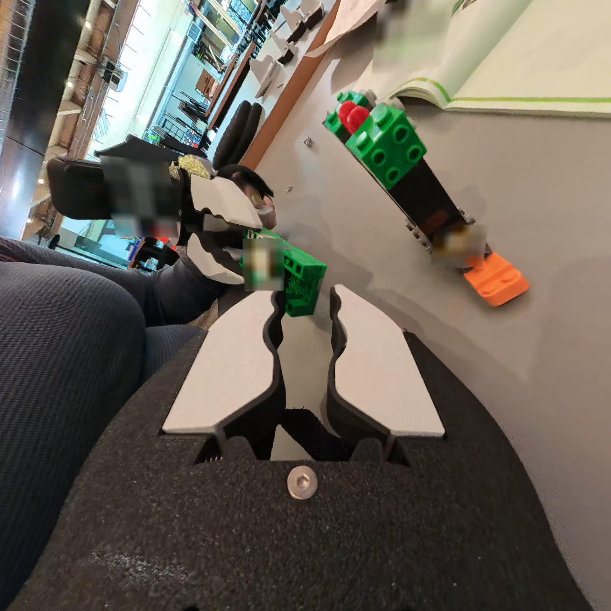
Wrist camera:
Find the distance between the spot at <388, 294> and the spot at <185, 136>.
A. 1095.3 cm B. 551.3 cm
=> B
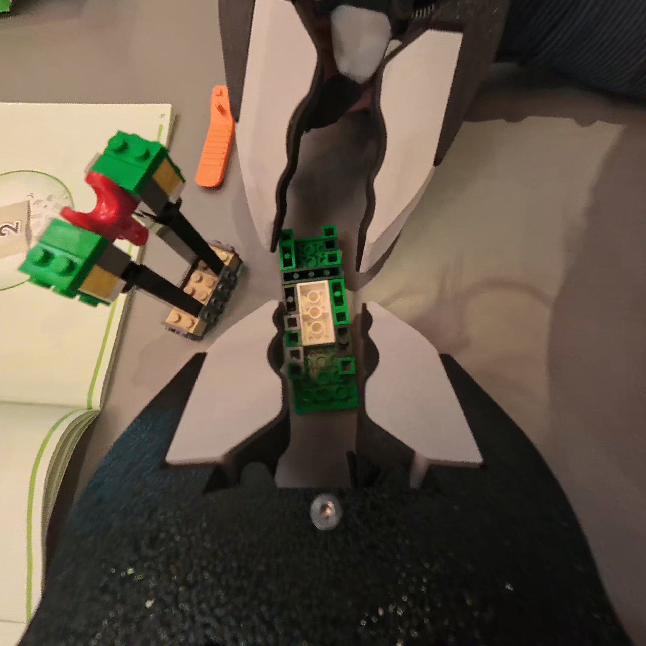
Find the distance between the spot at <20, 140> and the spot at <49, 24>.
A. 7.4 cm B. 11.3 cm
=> B
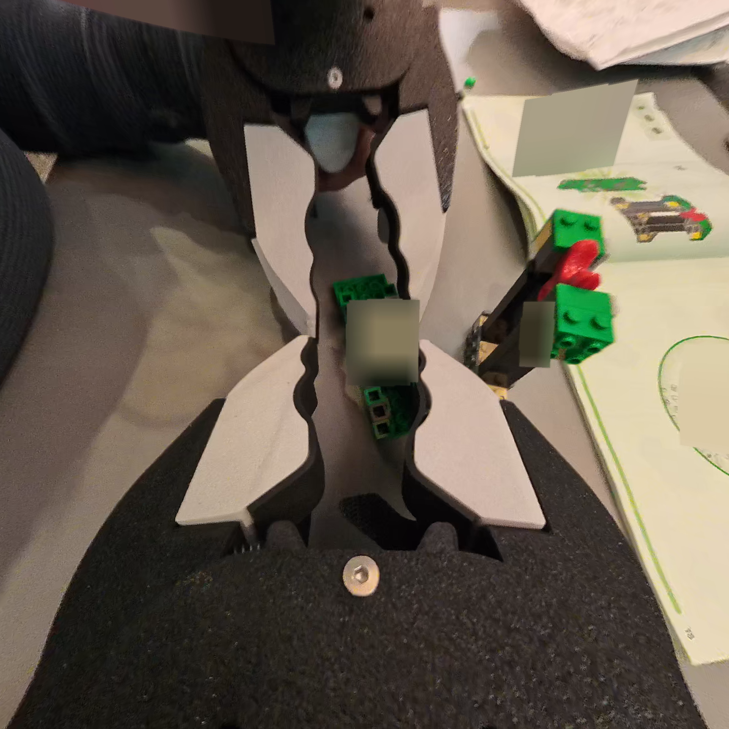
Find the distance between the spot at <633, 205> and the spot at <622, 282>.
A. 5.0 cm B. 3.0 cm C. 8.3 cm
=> A
